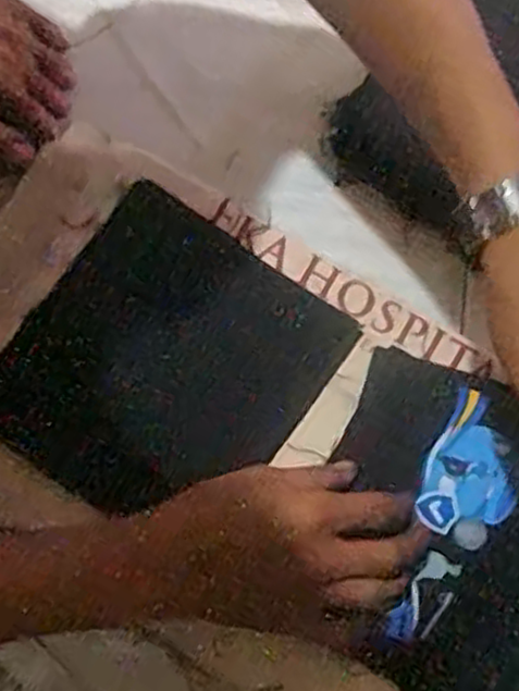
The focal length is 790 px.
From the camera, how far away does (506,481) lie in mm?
468

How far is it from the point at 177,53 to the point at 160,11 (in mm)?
36

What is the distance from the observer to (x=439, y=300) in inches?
20.39

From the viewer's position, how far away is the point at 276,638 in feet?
1.504

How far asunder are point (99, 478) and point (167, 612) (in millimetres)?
89

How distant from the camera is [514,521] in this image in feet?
1.524

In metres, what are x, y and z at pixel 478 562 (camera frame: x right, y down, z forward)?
(0.130, 0.129, 0.463)

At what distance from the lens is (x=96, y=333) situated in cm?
51.9

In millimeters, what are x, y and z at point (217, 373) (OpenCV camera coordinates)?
(-26, 18, 513)

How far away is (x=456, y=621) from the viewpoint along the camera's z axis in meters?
0.458

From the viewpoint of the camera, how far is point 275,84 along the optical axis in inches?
21.95

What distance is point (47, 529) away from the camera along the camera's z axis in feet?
1.554

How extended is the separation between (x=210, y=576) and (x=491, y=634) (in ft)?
0.554

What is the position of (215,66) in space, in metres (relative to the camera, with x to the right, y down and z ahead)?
(-0.029, -0.196, 0.564)

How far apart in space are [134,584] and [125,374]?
0.423 feet

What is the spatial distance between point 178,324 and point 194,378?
0.036 metres

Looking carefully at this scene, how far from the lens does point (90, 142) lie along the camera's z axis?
0.535m

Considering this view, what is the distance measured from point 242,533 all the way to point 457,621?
13.6 cm
